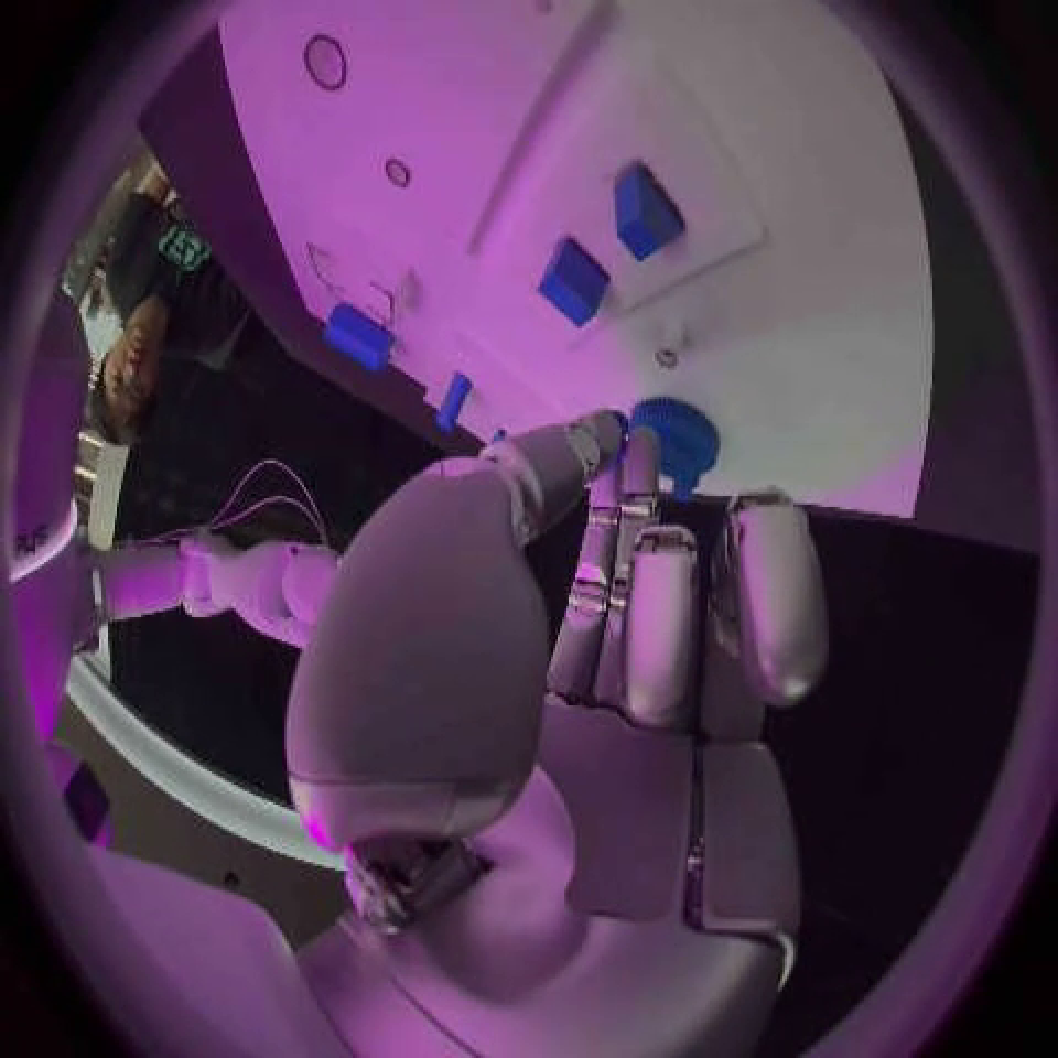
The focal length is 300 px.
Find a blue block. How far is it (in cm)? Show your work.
Position in the image: (574, 281)
Endpoints: (551, 260), (598, 307)
Span in pixels = √((598 − 551)² + (307 − 260)²) = 66 px
Physical span ≈ 2.2 cm
Distance = focal length × physical span / span in pixels = 300 × 2.2 / 66 = 10.0 cm
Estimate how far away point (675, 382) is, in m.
0.143
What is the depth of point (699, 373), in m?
0.128
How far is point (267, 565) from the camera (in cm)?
30.7
